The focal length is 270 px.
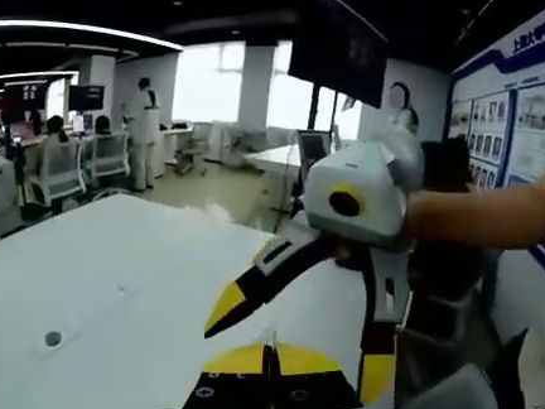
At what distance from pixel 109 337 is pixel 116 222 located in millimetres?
546

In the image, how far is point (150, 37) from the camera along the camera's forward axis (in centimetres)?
390.0

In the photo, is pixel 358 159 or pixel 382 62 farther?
pixel 382 62

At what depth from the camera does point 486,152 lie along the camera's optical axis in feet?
7.006

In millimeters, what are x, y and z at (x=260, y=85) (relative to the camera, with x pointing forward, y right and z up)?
(4799, -226, 2301)

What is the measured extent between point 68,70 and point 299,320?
764.4 centimetres

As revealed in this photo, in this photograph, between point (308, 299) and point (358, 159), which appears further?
point (308, 299)

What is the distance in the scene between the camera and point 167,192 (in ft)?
11.583

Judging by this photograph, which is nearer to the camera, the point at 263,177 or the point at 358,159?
the point at 358,159

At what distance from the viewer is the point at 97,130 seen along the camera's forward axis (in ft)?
8.206

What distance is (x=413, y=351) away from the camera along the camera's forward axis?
1.174 meters

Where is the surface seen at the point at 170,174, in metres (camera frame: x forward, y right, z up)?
(4.399, -1.758, 0.529)

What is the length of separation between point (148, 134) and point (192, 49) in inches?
116.96

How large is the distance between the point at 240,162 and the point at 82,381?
4773 mm

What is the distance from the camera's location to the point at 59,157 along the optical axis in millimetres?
1895

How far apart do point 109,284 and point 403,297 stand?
61.7cm

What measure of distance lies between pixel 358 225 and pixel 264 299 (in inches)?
3.84

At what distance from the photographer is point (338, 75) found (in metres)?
0.841

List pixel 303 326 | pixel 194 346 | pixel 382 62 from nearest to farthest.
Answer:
pixel 194 346, pixel 303 326, pixel 382 62

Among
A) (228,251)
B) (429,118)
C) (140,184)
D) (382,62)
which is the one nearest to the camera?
(228,251)

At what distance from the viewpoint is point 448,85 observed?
11.803 feet

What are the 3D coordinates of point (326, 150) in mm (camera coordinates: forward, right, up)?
(1124, 231, 232)

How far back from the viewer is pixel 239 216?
2986mm
